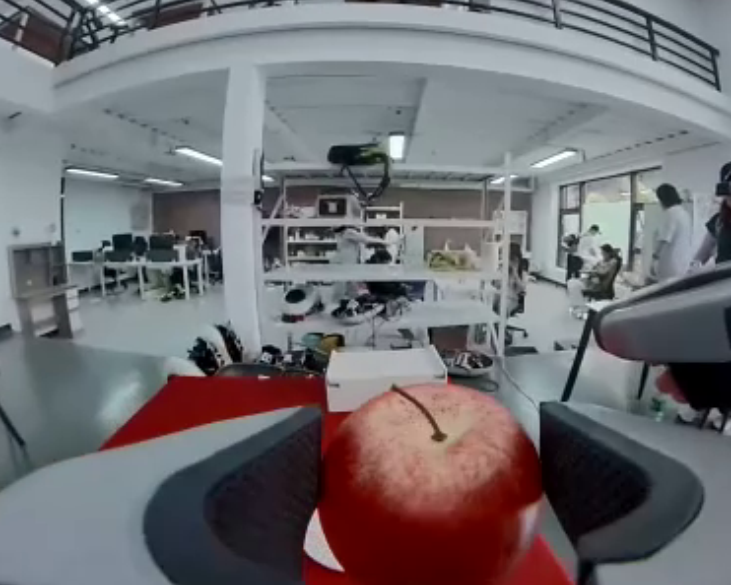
the depth at the point at <560, 40>?
1) 23.4 feet
2) 11.0 feet
3) 5.2 feet

3)

Estimate depth: the point at <617, 363>.
1) 6.3 feet
2) 15.5 feet
3) 9.9 feet
4) 24.2 feet

1)

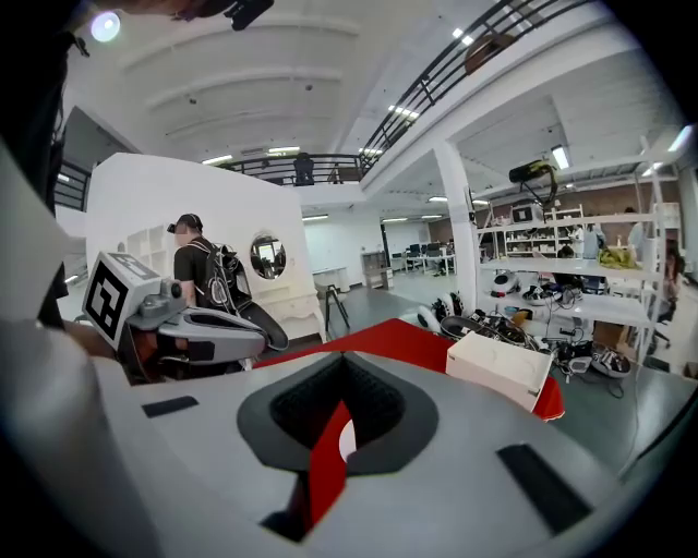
the depth at the red table at <382, 339>?
1) 0.7 feet
2) 3.8 feet
3) 1.2 feet
4) 2.2 feet

4)

Estimate depth: the point at <453, 223>.
1) 13.2 feet
2) 3.0 feet
3) 6.2 feet

3)

